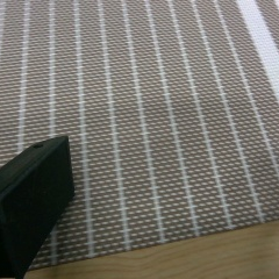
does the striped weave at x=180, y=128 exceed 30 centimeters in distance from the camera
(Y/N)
N.
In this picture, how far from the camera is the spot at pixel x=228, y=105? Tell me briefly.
The spot at pixel x=228, y=105 appears at a camera distance of 11.1 centimeters.
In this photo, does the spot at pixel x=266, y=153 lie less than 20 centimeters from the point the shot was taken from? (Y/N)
Y.
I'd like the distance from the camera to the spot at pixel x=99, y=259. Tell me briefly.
In camera coordinates, the spot at pixel x=99, y=259 has a depth of 8.9 centimeters.
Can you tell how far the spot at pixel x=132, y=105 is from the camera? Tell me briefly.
The range from the camera to the spot at pixel x=132, y=105 is 11.4 centimeters.
